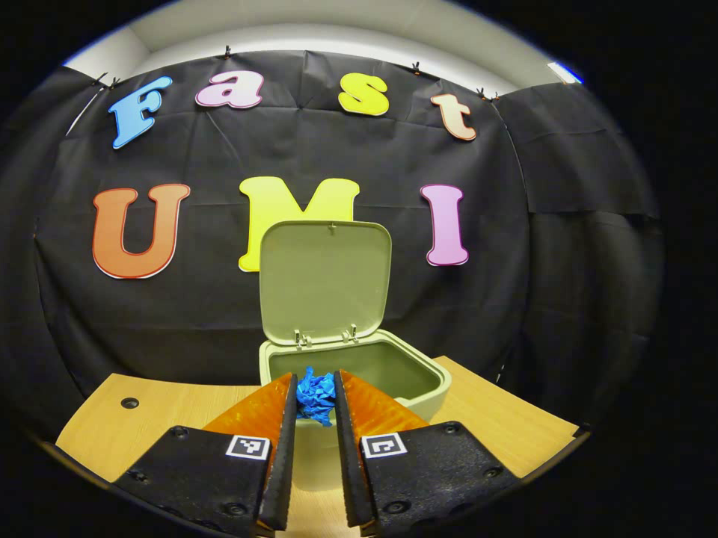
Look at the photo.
> How much distance separates the camera from the spot at (x=165, y=188)? (in centimetres) Digits only.
41.4
> closer to camera: the open bin at (x=366, y=367) or the spot at (x=436, y=232)?
open bin at (x=366, y=367)
> Depth estimate for the spot at (x=246, y=130), please. (in centimetres) Digits only.
50.7
> What is the distance between the camera and the spot at (x=479, y=358)? (in centimetres) Digits only.
79.4
> Roughly how far is the open bin at (x=366, y=367) from the spot at (x=416, y=105) in the actual scene? (in centimetres) Digits only.
94.6
> Where along the depth axis is the spot at (x=416, y=105), counting from the camera? (in centimetres) Digits only.
67.7
> Given the spot at (x=329, y=104) and the spot at (x=244, y=419), return the one closer to the camera.
spot at (x=244, y=419)
